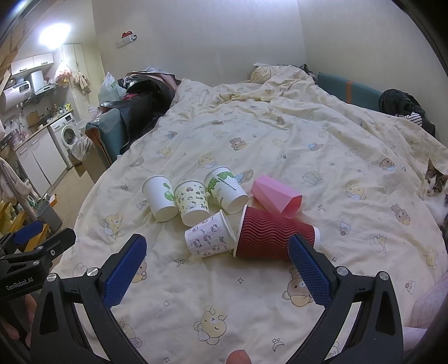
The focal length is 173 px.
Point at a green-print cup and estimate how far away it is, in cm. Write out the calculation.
Location: (225, 189)
Edges: (212, 171), (239, 210)
Size in pixels = sqrt((239 - 212)^2 + (210 - 171)^2) = 47 px
Real size: about 9.9 cm
Distance from the camera = focal length * real size / size in pixels = 173 * 9.9 / 47 = 36.4 cm
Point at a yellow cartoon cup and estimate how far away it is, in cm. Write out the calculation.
Location: (192, 202)
Edges: (178, 207), (206, 198)
Size in pixels = sqrt((206 - 178)^2 + (207 - 198)^2) = 29 px
Real size: about 5.8 cm
Distance from the camera = focal length * real size / size in pixels = 173 * 5.8 / 29 = 34.6 cm
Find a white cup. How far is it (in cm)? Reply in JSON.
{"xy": [159, 198], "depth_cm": 33.6}
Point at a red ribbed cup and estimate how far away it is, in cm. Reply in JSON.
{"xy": [273, 236], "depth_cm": 23.1}
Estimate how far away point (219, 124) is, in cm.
72.4
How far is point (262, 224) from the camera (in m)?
0.24
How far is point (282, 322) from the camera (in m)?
0.17
